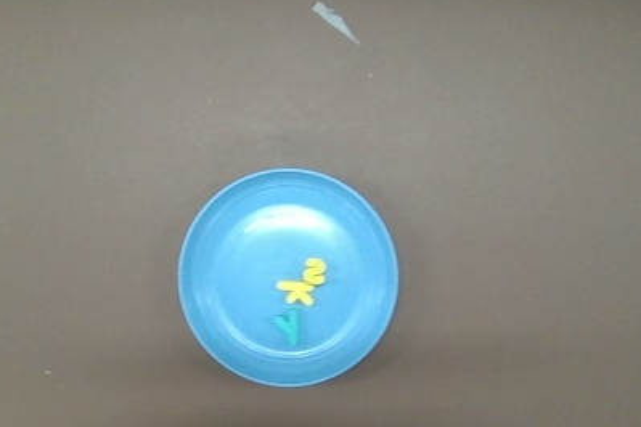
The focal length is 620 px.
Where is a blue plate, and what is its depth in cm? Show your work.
Pixel: (289, 262)
Endpoints: (211, 201), (366, 355)
Span in the image = √((366 − 211)² + (355 − 201)²) = 218 px
Actual span ≈ 19.8 cm
Depth = focal length × actual span ÷ span in the image = 620 × 19.8 ÷ 218 = 56.3 cm
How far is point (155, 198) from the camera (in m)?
0.59
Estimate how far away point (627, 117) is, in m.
0.56
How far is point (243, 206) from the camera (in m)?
0.57
